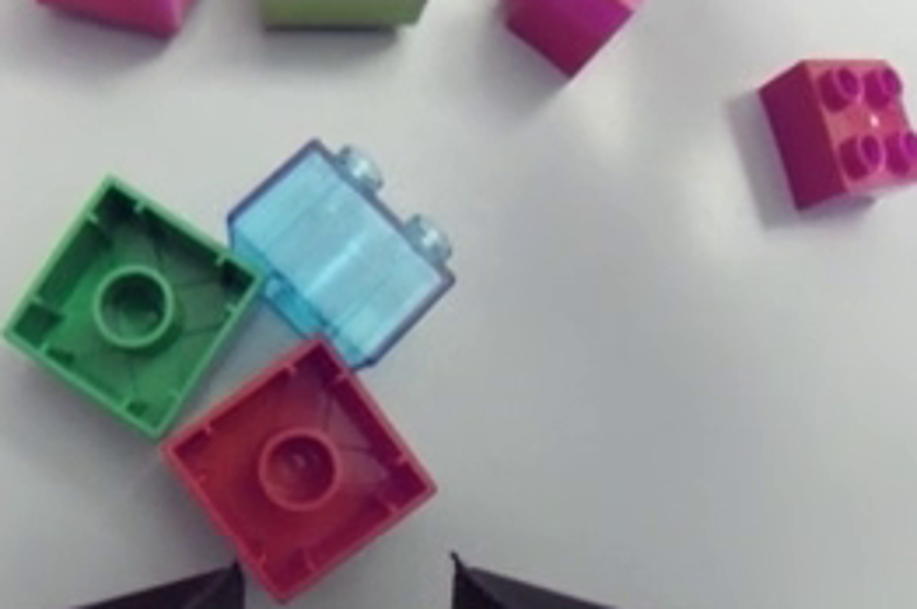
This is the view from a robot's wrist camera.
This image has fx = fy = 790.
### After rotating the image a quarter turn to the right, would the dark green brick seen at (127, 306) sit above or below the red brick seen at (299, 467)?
Above

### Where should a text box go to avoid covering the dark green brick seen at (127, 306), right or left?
Right

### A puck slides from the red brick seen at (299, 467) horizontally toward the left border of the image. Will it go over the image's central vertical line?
No

